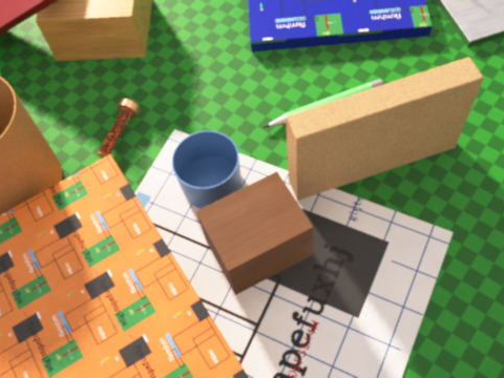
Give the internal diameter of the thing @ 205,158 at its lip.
61 mm
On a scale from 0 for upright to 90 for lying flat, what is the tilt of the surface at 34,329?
90°
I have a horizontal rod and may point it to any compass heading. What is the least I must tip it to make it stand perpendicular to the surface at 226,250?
89°
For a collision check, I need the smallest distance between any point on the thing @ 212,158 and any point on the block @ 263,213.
21 mm
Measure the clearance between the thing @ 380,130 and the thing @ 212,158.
45 mm
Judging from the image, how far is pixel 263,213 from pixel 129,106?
211 mm
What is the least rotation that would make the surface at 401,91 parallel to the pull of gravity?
90°
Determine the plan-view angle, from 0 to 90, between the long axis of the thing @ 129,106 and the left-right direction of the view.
70°
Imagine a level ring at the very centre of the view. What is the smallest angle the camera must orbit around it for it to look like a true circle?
29°
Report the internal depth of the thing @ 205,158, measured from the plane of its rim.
41 mm
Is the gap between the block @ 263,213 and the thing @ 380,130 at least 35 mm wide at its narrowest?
No
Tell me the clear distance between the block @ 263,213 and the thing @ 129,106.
138 mm
